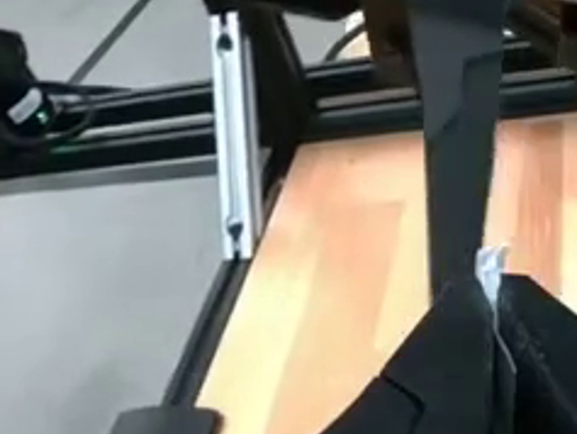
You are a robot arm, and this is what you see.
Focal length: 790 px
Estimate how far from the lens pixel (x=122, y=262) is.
about 195.2 centimeters
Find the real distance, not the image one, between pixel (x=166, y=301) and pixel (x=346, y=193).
about 134.8 centimeters
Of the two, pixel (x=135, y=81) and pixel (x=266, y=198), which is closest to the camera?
pixel (x=266, y=198)
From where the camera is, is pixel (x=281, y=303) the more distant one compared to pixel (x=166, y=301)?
no
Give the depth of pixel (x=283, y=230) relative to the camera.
about 49.4 centimeters
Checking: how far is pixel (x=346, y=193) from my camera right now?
about 49.8 centimeters
